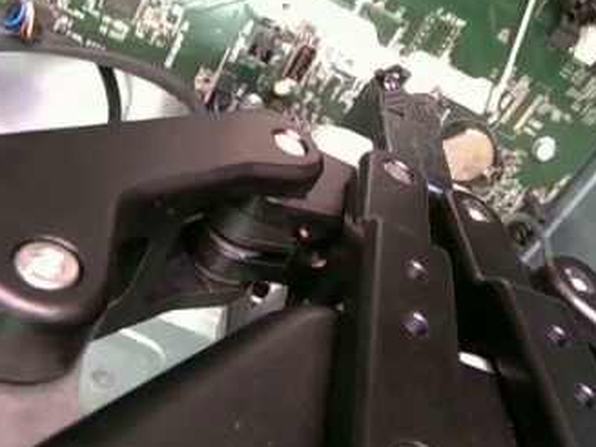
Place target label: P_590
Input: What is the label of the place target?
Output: The place target's label is P_590.
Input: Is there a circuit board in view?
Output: Yes, there is.
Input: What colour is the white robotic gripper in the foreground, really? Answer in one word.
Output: Black
Input: Which has the larger distance to the camera, the surface at <494, 192> or the surface at <33, 187>?
Output: The surface at <494, 192>, by depth.
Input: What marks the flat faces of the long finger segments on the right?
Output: Small round screw holes
Input: Is the distance from the camera to the surface at <161, 203> greater than the distance to the coin cell battery at <465, 150>? Reply YES or NO.
Output: NO
Input: distance from the surface at <447, 398> to the coin cell battery at <465, 150>? Use cm.
Output: Roughly 17.3 cm.
